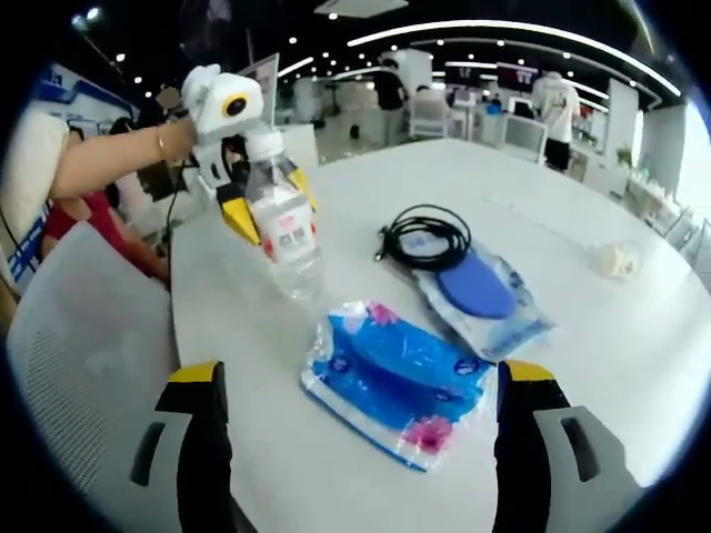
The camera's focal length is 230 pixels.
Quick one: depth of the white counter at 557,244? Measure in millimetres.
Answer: 299 millimetres
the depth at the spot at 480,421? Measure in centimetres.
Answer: 13.7 centimetres
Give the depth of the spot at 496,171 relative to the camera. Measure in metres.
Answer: 0.582 metres
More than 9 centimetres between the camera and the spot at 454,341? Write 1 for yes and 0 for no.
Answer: 1
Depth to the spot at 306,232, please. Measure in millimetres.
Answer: 202 millimetres
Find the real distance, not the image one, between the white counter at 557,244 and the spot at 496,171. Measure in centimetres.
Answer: 37.8 centimetres
